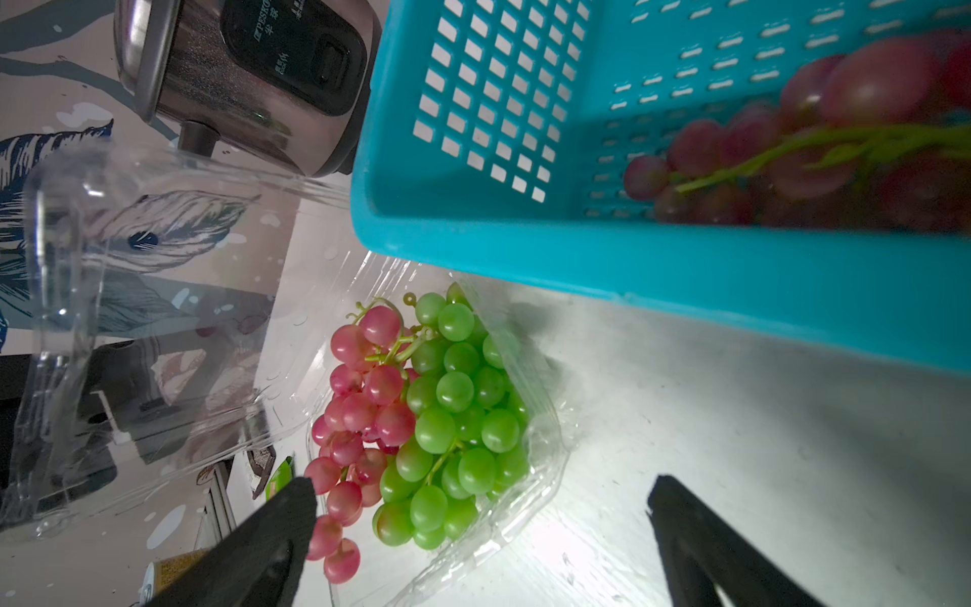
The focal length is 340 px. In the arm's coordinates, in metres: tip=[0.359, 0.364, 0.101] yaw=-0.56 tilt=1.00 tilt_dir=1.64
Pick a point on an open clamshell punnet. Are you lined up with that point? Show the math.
Open clamshell punnet: pixel (552, 446)
Spot straight below the gripper: (611, 462)
Error right in the image: about -0.030 m
Error up in the image: about 0.004 m
Image right, in the arm's axes = (cos(yaw), sin(yaw)) = (cos(-0.56), sin(-0.56)) = (0.847, -0.531)
Image up, in the arm's axes = (-sin(yaw), cos(yaw)) = (0.531, 0.847)
Move = error right * image right + error up * image up = -0.030 * (0.847, -0.531) + 0.004 * (0.531, 0.847) = (-0.023, 0.019) m
Target = tip + move = (0.359, 0.364) + (-0.023, 0.019) = (0.336, 0.383) m
Distance to move = sqrt((-0.023)^2 + 0.019^2) = 0.030 m
Lined up (within 0.02 m)? 0.030 >= 0.02, so no
